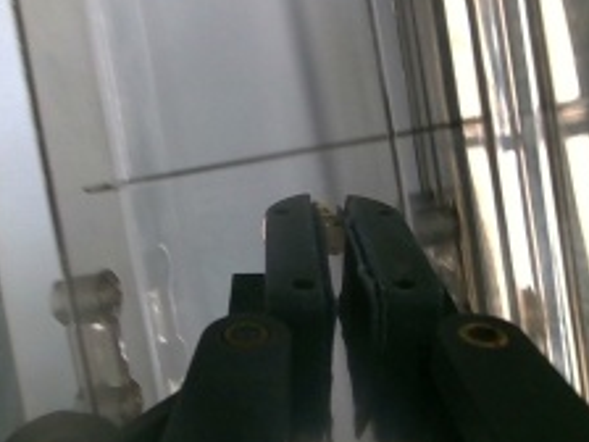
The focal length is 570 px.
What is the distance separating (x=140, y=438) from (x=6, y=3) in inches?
7.71

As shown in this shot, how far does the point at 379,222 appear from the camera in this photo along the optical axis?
0.10m

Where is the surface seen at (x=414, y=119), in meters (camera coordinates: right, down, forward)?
(0.039, -0.033, 0.186)

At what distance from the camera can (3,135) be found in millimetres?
209

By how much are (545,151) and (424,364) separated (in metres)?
0.12

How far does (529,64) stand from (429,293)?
0.13 metres

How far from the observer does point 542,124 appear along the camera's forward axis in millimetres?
177

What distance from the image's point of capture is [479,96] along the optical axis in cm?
18.1

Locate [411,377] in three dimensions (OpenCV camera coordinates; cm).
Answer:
(1.6, 2.1, 7.8)

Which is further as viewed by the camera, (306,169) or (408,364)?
(306,169)

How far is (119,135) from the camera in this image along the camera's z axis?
20.1 centimetres

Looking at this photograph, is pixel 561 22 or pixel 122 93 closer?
pixel 561 22

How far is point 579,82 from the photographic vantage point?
0.569 feet

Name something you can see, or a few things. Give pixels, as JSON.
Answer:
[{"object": "small pale knob", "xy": [327, 211]}]

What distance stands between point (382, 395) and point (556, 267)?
4.87 inches

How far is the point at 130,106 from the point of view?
200mm

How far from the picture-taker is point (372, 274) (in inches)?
3.26

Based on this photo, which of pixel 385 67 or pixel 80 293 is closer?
pixel 80 293
